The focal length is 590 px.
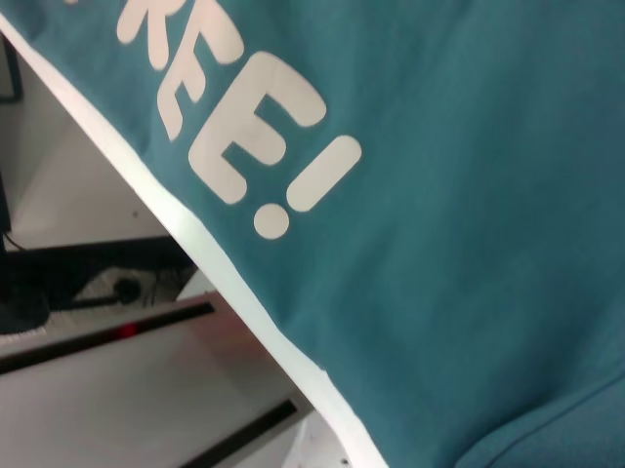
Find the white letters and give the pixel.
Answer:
(245,128)

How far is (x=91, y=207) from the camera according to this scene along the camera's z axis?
854mm
